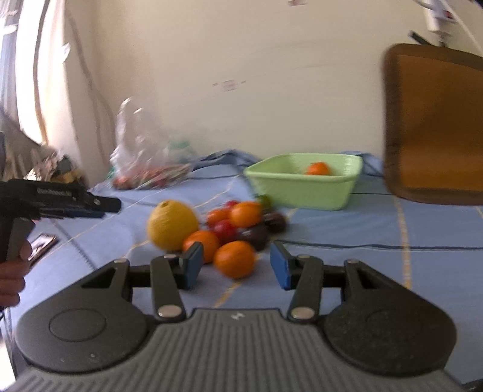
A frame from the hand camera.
### Work out how far the blue bedsheet at x=368, y=229 is from the orange at x=235, y=257. In meters, please.
0.167 metres

### How wide is the orange at x=235, y=257 from the gripper's point of view? In meters, please.
0.040 metres

### Estimate how far from the lens the orange at x=235, y=257 is. In meters, please.
0.202 metres

